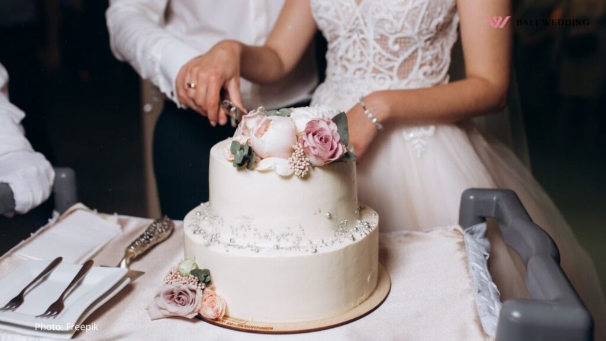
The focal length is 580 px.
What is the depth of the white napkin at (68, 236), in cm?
116.5
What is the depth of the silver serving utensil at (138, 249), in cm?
114.0
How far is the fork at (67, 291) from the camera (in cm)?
88.9
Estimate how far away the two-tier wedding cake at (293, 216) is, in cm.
86.0
